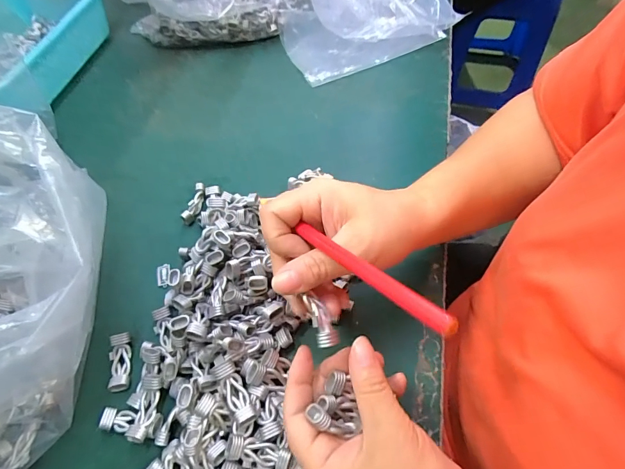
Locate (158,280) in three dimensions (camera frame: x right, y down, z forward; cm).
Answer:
(-14.3, 4.3, 34.2)

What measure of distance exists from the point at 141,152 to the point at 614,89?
43.8 cm

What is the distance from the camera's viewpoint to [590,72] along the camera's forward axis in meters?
0.232

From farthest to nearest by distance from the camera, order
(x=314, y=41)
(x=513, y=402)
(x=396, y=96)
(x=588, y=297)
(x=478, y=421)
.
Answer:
(x=314, y=41), (x=396, y=96), (x=478, y=421), (x=513, y=402), (x=588, y=297)

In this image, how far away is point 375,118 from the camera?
1.462 feet

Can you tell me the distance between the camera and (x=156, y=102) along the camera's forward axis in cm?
47.9

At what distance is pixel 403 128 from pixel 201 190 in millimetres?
240

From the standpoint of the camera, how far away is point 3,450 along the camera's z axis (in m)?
0.267

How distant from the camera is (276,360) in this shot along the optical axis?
0.280 metres

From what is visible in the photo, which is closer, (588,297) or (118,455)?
(588,297)

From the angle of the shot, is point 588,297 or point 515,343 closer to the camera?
point 588,297

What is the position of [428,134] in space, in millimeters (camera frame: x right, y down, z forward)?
(132, -113, 421)

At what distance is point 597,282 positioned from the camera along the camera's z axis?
0.592 feet

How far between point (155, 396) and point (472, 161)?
29.7 centimetres

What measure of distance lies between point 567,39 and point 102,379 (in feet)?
8.081

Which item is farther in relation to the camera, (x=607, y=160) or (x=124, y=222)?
(x=124, y=222)

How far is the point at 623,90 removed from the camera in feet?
0.675

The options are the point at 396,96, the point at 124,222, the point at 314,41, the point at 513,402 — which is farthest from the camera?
the point at 314,41

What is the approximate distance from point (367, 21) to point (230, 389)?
0.455m

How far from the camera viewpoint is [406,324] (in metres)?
0.306

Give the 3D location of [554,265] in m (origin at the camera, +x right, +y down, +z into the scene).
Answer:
(0.135, 0.017, 0.205)

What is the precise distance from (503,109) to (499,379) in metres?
0.219

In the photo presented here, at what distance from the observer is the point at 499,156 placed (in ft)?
0.925
